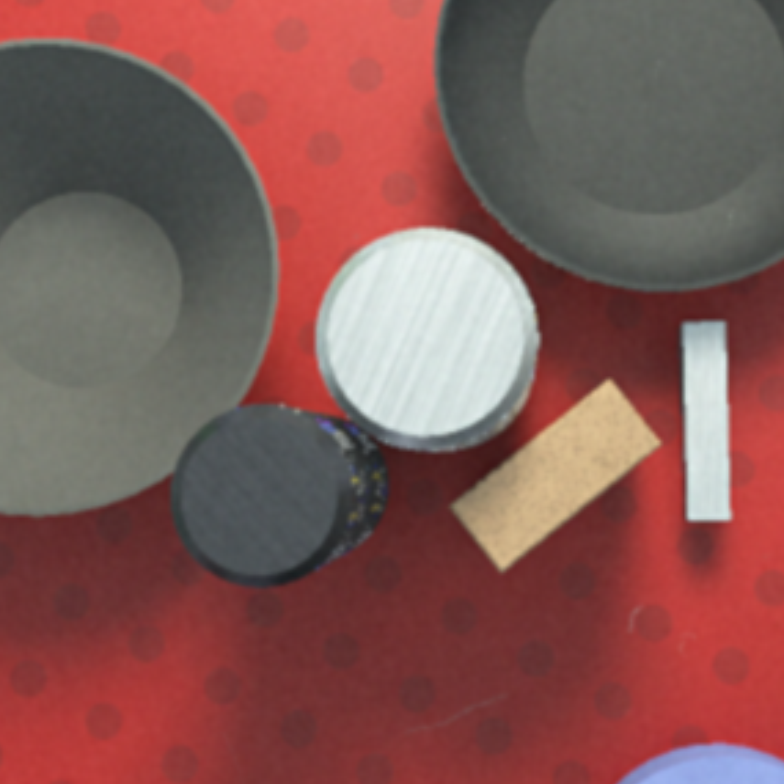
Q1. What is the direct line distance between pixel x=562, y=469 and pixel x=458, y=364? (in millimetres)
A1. 52

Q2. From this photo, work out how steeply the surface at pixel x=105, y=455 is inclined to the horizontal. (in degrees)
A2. 52

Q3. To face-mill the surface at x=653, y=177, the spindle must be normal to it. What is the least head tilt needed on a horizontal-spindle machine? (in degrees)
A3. 90

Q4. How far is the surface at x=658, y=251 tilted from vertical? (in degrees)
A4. 55

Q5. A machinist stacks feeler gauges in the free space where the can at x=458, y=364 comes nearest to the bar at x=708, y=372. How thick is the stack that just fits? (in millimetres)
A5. 53

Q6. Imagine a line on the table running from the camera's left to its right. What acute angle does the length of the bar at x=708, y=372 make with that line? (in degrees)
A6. 89

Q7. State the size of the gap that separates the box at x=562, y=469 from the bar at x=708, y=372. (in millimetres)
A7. 15

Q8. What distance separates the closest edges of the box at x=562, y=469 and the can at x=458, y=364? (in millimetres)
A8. 10

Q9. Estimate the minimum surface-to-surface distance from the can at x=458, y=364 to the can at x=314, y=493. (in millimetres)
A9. 6

